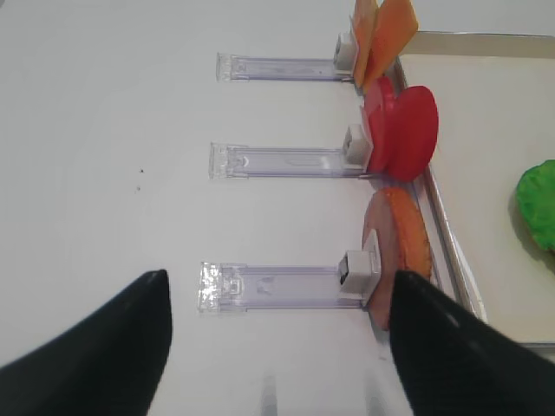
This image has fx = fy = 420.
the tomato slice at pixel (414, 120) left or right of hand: Right
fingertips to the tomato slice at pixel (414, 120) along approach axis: 241 millimeters
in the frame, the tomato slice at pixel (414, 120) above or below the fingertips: Above
